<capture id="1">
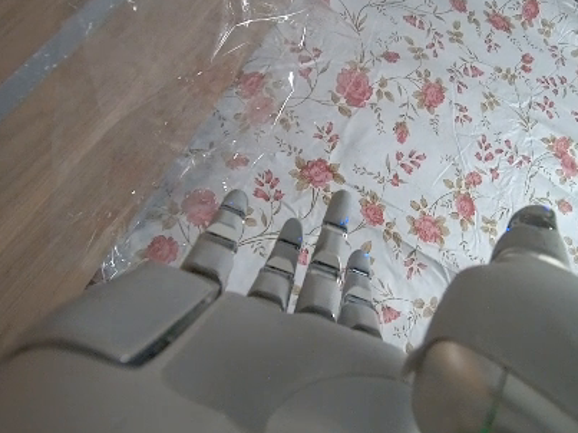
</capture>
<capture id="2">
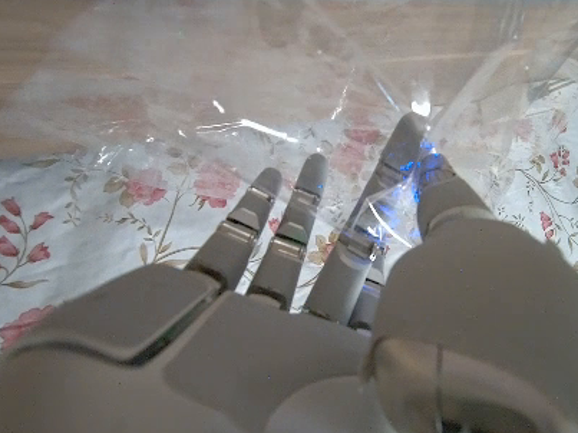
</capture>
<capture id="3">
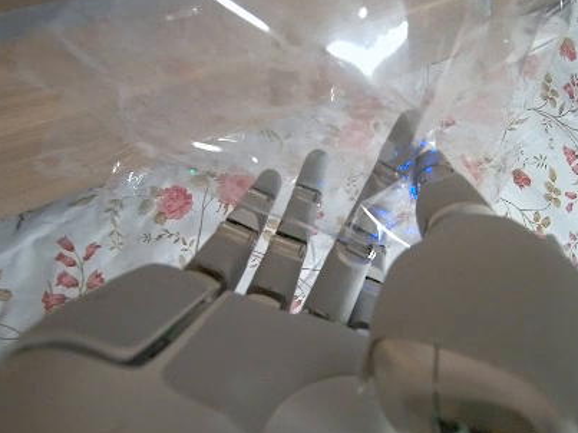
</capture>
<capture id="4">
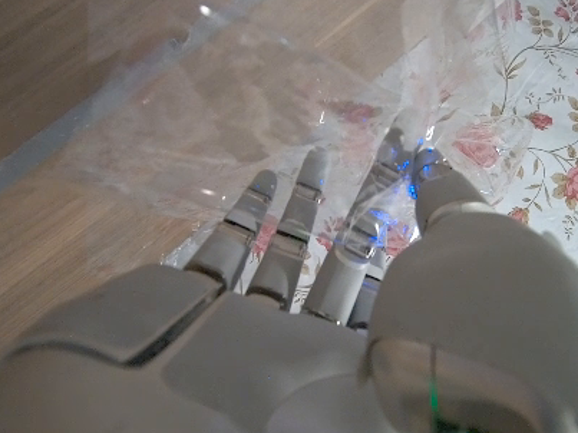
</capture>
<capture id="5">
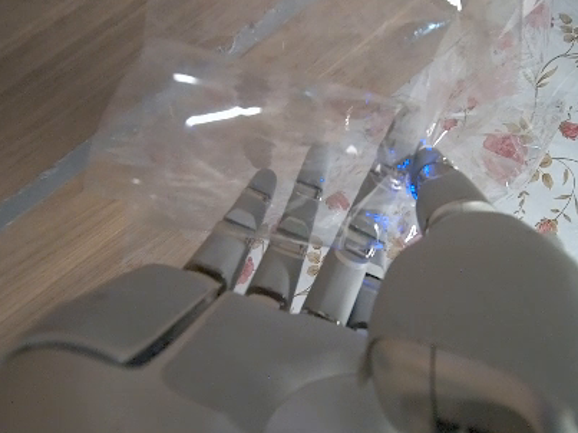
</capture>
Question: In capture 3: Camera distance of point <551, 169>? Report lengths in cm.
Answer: 52.6 centimetres

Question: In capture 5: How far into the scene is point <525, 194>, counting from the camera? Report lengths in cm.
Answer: 46.0 centimetres

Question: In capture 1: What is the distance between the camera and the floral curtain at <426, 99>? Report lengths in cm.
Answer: 68.1 centimetres

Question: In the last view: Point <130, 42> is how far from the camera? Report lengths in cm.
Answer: 21.1 centimetres

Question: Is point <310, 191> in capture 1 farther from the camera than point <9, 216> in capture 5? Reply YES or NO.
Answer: YES

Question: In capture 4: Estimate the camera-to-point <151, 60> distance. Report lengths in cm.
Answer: 25.1 centimetres

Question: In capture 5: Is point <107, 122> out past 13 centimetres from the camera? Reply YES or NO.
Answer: YES

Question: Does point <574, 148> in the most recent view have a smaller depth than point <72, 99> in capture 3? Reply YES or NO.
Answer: NO

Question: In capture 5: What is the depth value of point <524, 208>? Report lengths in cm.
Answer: 45.6 centimetres

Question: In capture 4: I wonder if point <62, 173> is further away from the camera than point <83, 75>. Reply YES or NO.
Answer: YES

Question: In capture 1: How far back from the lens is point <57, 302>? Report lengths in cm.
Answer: 44.1 centimetres

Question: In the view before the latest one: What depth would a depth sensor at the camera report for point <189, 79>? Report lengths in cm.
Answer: 28.4 centimetres

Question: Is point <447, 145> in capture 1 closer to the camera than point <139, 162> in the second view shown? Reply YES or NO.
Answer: NO

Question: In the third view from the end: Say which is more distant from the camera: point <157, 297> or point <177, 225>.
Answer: Point <177, 225>

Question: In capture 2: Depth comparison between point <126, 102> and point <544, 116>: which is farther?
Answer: Point <544, 116>

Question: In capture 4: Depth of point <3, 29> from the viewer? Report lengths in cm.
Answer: 18.9 centimetres

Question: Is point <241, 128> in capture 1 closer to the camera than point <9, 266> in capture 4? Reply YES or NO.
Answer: NO

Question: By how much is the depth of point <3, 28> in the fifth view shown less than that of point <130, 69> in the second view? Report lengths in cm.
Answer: 10.0 centimetres

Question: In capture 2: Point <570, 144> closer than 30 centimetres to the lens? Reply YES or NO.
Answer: NO

